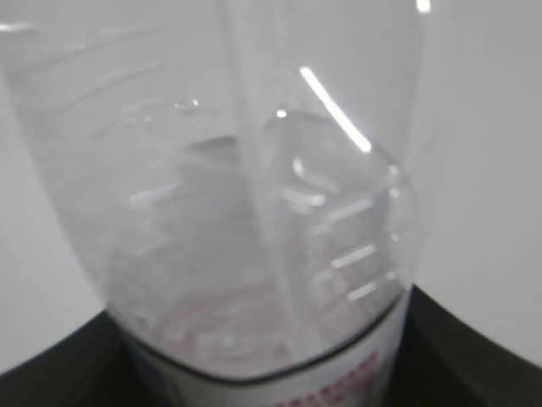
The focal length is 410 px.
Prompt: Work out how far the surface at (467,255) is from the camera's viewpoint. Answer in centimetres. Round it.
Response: 29 centimetres

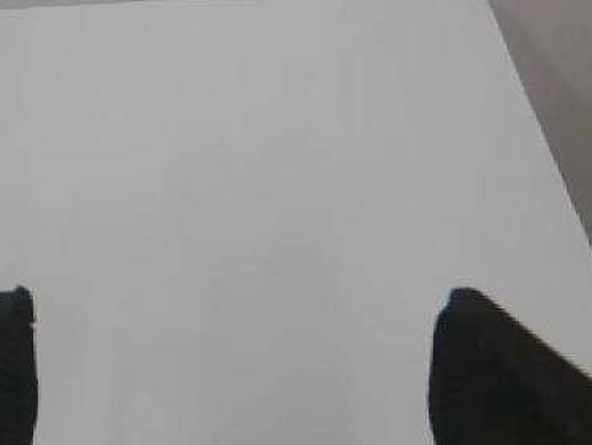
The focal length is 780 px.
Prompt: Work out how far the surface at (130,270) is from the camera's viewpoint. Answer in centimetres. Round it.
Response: 45 centimetres

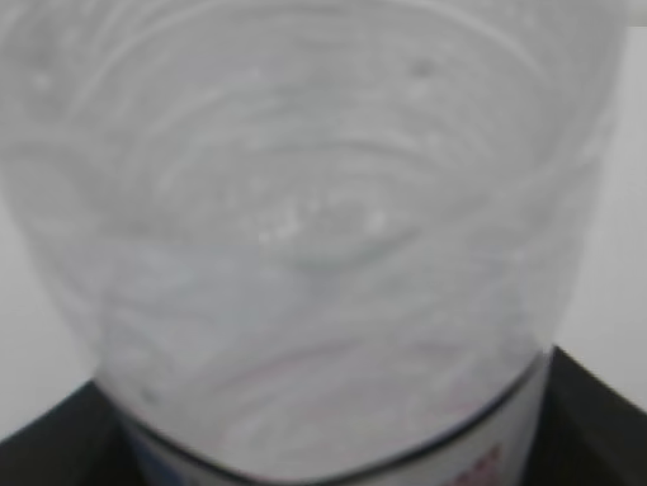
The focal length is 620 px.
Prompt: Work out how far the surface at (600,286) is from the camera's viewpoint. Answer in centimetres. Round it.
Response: 24 centimetres

